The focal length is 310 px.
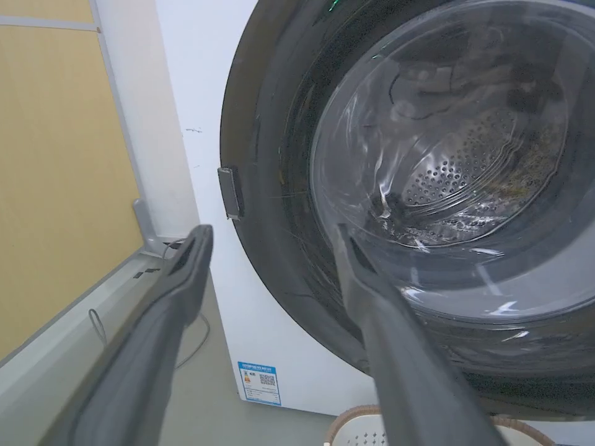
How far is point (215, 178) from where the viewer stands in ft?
1.195

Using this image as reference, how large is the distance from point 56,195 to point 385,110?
0.820m

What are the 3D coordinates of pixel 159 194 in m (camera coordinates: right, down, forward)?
(-0.488, -0.101, 1.035)

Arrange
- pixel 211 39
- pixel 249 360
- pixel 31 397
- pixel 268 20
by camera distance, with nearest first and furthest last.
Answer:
pixel 268 20 < pixel 211 39 < pixel 249 360 < pixel 31 397

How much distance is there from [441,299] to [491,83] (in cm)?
25.9

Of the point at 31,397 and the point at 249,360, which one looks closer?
the point at 249,360

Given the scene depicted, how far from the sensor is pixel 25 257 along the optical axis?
0.668 meters

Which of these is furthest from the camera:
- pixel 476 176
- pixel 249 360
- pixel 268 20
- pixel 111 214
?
pixel 111 214

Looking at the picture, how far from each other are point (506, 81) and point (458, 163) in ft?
0.308

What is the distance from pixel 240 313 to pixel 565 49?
0.485 metres

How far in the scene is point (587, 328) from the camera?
0.333 m

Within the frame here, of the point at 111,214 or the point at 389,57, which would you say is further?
the point at 111,214

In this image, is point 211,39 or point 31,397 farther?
point 31,397

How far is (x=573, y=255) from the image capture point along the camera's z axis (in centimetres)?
34.9

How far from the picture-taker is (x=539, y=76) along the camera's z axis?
29.5cm

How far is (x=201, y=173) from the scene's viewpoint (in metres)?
0.365

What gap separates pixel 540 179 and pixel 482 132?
9.0 centimetres

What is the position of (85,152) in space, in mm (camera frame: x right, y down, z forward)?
(-594, -198, 796)

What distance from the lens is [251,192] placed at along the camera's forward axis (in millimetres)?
335

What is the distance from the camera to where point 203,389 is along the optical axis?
2.084ft

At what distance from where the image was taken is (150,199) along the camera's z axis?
1053 millimetres

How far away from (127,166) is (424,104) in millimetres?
930

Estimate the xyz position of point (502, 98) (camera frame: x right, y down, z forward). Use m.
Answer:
(0.214, -0.131, 0.318)
